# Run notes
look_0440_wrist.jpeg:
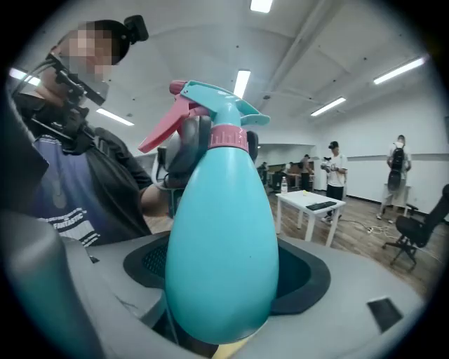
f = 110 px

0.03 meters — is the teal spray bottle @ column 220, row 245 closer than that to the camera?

no

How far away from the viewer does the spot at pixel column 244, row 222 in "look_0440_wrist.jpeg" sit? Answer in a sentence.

The distance from the camera to the spot at pixel column 244, row 222 in "look_0440_wrist.jpeg" comes out to 0.064 meters.

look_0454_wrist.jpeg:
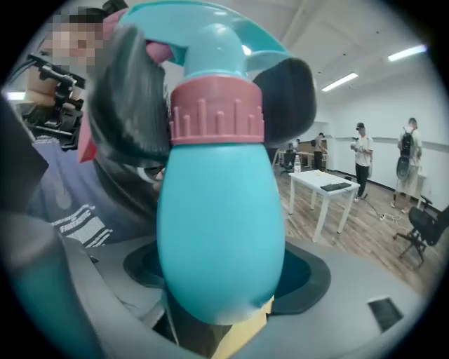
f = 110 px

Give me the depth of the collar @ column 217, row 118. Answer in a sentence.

From the look of it, the collar @ column 217, row 118 is 0.052 meters from the camera.

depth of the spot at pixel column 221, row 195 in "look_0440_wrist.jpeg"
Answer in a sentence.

The spot at pixel column 221, row 195 in "look_0440_wrist.jpeg" lies at roughly 0.071 meters from the camera.

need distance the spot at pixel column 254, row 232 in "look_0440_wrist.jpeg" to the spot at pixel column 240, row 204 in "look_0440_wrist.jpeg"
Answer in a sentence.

The vector from the spot at pixel column 254, row 232 in "look_0440_wrist.jpeg" to the spot at pixel column 240, row 204 in "look_0440_wrist.jpeg" has a length of 0.020 meters.

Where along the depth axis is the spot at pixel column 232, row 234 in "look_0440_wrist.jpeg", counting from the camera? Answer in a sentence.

The spot at pixel column 232, row 234 in "look_0440_wrist.jpeg" appears at a camera distance of 0.060 meters.

